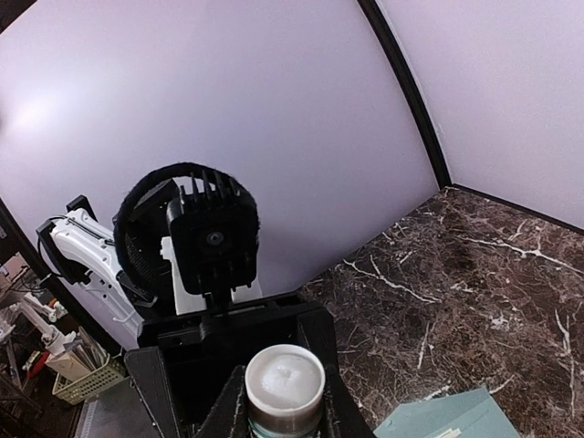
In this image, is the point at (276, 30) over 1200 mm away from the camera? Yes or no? No
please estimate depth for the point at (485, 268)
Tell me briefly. Roughly 473 mm.
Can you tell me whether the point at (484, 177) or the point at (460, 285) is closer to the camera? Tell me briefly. Closer: the point at (460, 285)
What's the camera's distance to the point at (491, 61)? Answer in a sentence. I'd estimate 431 mm.
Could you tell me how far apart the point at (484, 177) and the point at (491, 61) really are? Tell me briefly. approx 293 mm
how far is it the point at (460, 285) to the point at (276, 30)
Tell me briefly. About 629 mm.
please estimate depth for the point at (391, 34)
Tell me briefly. Approximately 635 mm.
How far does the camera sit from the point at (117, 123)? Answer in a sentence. I'd estimate 574 mm.
